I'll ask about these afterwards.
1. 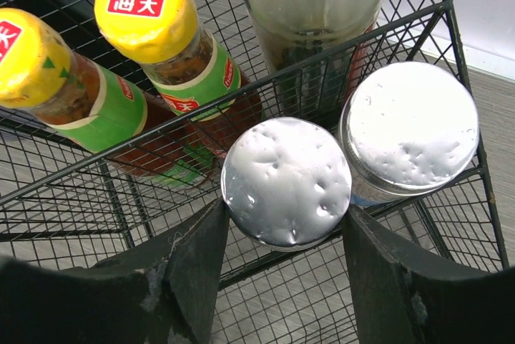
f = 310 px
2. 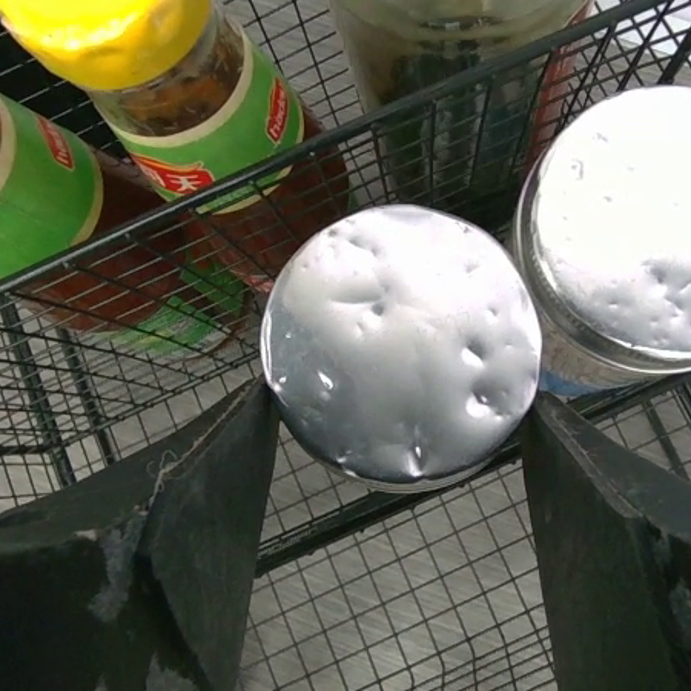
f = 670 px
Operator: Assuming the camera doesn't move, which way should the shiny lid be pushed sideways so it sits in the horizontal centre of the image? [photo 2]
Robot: Right
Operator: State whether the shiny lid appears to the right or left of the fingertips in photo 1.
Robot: Left
